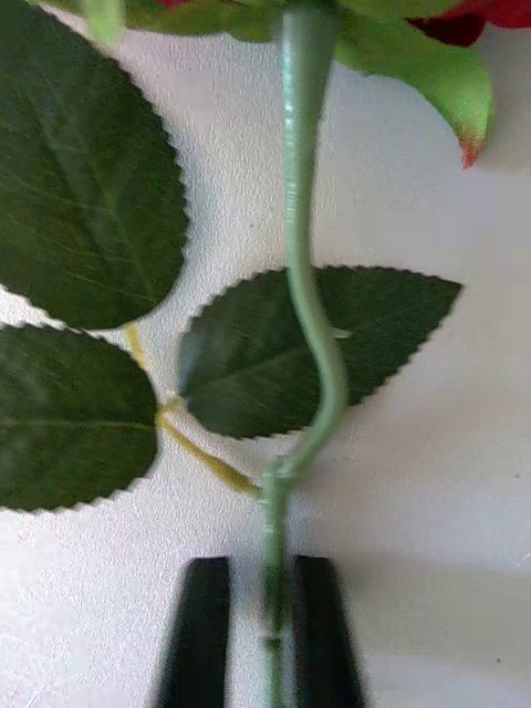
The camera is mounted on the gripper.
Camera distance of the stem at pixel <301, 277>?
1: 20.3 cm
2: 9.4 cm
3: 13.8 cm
2

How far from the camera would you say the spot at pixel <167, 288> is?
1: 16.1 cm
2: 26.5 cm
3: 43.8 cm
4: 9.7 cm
4

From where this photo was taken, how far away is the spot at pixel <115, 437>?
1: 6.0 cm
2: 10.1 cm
2

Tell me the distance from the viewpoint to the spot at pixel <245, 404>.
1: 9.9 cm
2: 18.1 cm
1

